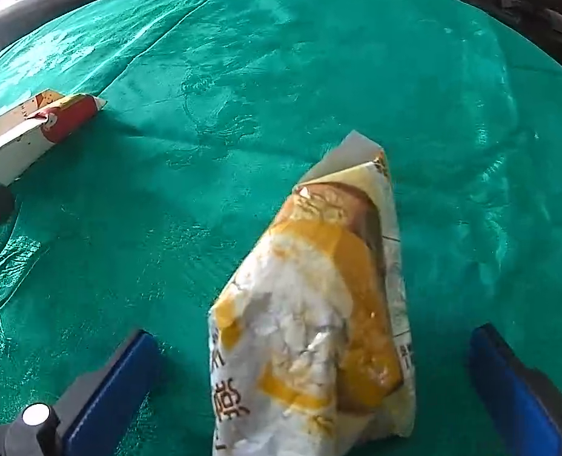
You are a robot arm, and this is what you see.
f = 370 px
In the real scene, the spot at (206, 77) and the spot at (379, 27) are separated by 13.0 centimetres, point to point.
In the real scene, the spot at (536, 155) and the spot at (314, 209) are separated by 13.9 centimetres, point to point.
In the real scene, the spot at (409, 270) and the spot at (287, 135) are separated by 8.3 centimetres, point to point.
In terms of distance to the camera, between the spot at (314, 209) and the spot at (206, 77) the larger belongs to the spot at (206, 77).
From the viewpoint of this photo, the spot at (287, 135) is 16.6 centimetres away.
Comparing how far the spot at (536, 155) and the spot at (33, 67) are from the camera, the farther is the spot at (33, 67).
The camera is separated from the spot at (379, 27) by 23.4 centimetres.
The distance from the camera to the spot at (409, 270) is 12.1 centimetres.
